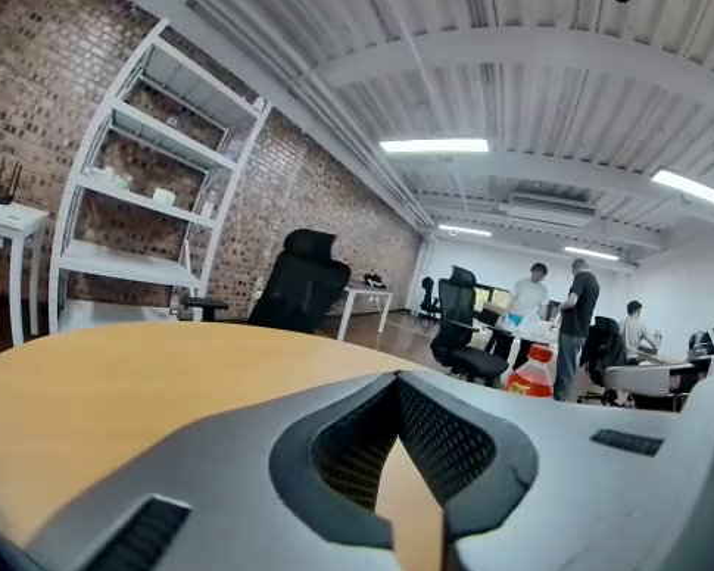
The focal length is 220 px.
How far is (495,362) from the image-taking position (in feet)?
4.42

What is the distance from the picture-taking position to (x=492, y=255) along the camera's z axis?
4143mm

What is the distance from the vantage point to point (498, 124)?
1634 millimetres

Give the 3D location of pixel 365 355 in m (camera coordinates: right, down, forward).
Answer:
(0.022, 0.202, 0.641)

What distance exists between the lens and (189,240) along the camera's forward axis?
5.377ft

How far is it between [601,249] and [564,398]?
358.9 cm

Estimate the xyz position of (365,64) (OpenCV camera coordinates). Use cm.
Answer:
(-0.6, -182.3, 133.7)

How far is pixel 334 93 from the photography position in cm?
197.2

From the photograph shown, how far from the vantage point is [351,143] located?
240.5cm

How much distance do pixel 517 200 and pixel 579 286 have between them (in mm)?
1844

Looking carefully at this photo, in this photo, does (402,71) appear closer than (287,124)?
Yes

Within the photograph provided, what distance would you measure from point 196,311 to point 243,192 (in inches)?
45.48

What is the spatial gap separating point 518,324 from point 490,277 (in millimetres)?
2893

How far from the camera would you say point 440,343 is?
152.6 centimetres

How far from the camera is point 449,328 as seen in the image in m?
1.52

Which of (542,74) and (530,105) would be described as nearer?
(542,74)

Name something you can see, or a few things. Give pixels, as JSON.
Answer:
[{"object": "bottle", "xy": [532, 371]}]

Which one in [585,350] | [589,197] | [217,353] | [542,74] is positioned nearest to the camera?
[217,353]
